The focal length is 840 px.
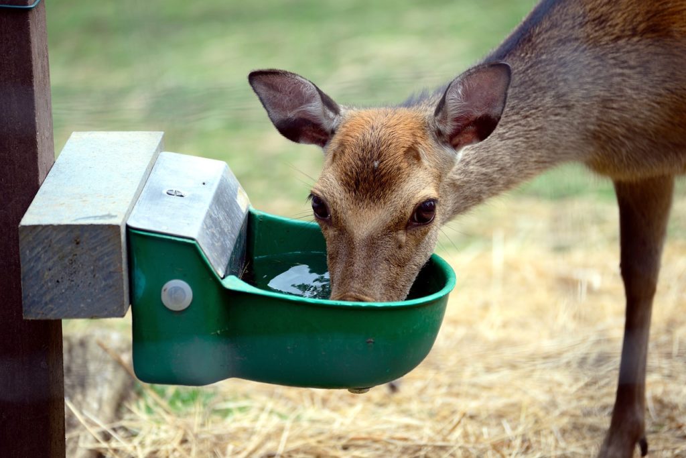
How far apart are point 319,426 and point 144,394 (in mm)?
892

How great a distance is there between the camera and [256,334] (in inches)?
92.7

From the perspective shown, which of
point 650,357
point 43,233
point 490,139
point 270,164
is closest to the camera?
point 43,233

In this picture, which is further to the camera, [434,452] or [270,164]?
[270,164]

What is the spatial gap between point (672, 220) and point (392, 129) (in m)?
4.11

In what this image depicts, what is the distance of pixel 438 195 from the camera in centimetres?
310

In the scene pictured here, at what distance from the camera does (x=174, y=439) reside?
3680 millimetres

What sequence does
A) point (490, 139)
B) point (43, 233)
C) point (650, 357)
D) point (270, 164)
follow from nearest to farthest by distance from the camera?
point (43, 233) → point (490, 139) → point (650, 357) → point (270, 164)

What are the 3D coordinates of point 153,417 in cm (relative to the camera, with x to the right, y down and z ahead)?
(-88, 87, 389)

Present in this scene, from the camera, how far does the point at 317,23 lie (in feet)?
35.8

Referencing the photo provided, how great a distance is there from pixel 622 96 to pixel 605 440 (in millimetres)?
1527

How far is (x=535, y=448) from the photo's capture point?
3.74m

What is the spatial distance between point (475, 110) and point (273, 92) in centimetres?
76

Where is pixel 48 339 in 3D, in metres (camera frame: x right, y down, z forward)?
(-0.87, 0.32, 2.48)

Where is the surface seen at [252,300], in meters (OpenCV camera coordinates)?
(-0.25, 0.20, 2.31)

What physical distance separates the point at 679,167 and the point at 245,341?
2.28m

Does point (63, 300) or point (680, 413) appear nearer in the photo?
point (63, 300)

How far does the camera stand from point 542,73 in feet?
11.9

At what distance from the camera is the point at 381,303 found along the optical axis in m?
2.27

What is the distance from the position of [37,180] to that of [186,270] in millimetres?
520

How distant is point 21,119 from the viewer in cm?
235

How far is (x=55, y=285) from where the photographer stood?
218cm
